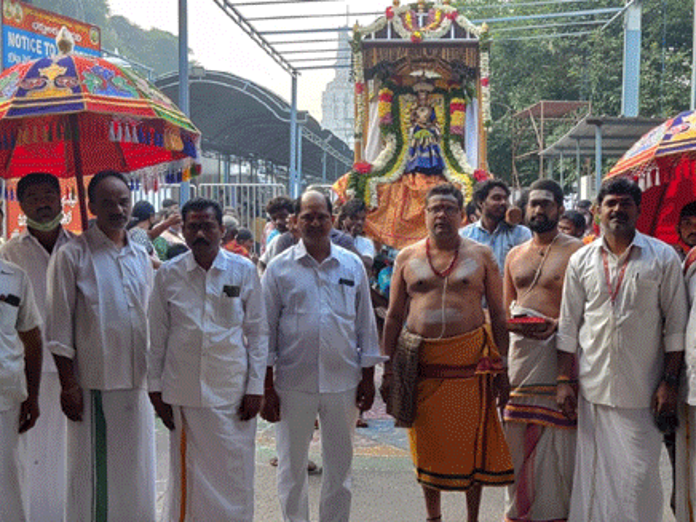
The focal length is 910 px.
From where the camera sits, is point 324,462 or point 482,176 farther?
point 482,176

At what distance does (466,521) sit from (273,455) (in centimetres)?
215

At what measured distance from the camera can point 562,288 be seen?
16.8ft

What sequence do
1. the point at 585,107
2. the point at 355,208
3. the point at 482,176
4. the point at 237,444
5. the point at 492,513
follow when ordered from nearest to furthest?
1. the point at 237,444
2. the point at 492,513
3. the point at 355,208
4. the point at 482,176
5. the point at 585,107

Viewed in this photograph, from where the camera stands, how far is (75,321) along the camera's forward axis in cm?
492

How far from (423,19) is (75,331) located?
31.1 feet

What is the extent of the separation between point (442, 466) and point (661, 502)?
120 centimetres

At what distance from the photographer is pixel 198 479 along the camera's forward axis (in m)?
4.83

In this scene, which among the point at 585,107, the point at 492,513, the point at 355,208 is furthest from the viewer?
the point at 585,107

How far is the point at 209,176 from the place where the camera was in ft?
128

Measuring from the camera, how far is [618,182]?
473 cm

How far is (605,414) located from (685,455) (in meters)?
0.44

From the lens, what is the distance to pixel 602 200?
4.81 meters

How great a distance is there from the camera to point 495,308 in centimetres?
523

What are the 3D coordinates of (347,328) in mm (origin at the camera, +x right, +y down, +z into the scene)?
(-4, 377, 5110)

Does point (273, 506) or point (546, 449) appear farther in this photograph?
point (273, 506)

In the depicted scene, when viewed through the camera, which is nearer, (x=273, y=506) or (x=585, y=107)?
(x=273, y=506)

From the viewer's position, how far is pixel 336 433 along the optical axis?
5.07 m

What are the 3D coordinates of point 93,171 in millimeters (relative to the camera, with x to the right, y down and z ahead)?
(-1705, -599, 6164)

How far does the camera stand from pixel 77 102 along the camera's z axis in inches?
189

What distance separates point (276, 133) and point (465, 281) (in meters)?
28.5

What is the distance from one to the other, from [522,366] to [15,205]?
6285 millimetres

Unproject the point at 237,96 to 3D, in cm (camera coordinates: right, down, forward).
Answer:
(-289, -429, 2385)
